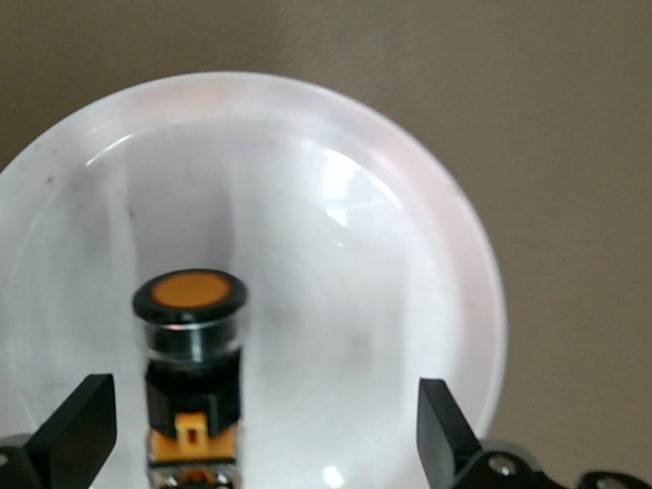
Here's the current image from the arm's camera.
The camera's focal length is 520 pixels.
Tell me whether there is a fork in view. No, there is no fork in view.
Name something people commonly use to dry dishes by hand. A tea towel
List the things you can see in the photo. A plate, a push-button switch, gripper jaws, a brown surface
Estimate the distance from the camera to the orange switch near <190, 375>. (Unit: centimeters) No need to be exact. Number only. 15
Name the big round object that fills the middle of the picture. It is a shiny, pale pinkish-white plate.
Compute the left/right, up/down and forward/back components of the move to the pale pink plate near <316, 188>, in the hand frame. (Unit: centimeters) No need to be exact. right by 1 / up by 6 / forward by 2
